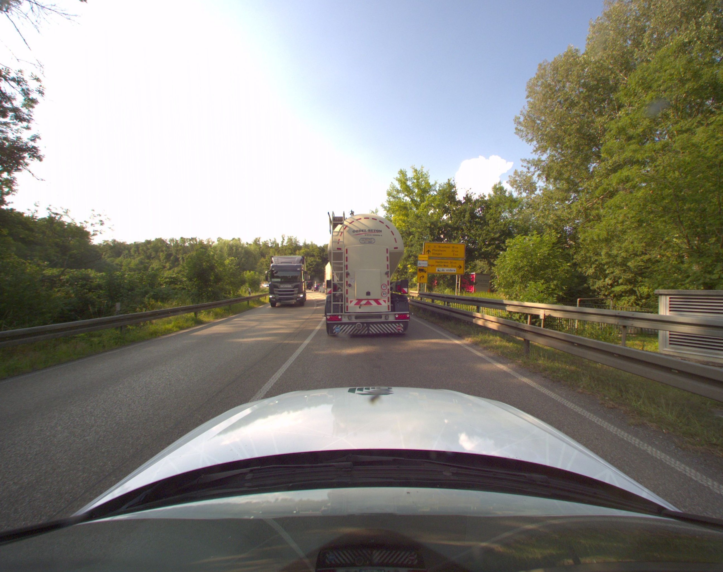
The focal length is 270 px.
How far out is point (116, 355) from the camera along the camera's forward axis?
20.9 feet

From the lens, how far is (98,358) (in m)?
6.03

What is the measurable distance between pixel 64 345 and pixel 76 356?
4.04ft

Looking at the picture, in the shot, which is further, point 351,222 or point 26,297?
point 26,297

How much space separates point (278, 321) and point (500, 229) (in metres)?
20.7

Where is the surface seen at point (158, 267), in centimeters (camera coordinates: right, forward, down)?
(-1512, 1968, -125)

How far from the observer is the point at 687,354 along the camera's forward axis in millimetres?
6343

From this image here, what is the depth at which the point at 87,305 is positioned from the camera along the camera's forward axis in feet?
52.3

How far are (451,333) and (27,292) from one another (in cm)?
1801

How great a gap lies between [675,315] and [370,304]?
21.2 ft

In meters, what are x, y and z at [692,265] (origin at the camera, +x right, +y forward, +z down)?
(9.75, 8.11, -0.55)

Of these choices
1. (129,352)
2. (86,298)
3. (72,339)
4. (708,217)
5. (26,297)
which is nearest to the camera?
(129,352)

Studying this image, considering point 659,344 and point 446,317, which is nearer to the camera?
point 659,344

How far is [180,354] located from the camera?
6160mm

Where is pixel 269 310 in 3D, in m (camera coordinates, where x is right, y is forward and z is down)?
(-6.05, 16.94, 1.65)

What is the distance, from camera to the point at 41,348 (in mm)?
6270

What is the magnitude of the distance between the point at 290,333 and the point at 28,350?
5.79 m

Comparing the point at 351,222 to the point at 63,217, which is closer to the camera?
the point at 351,222

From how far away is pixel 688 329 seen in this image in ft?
16.9

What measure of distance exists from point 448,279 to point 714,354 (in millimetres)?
17243

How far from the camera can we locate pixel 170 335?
29.2 feet

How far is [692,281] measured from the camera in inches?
319

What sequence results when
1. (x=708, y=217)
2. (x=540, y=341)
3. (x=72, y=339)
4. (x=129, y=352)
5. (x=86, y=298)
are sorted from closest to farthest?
(x=540, y=341)
(x=129, y=352)
(x=72, y=339)
(x=708, y=217)
(x=86, y=298)
